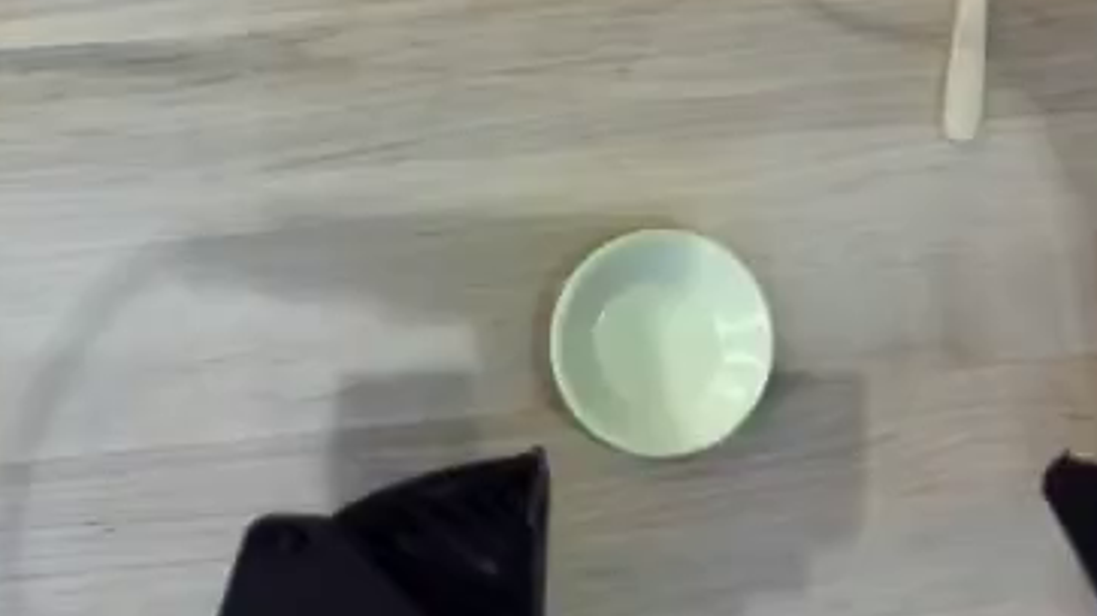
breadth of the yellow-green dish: 0.08 metres
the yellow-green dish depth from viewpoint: 0.39 metres
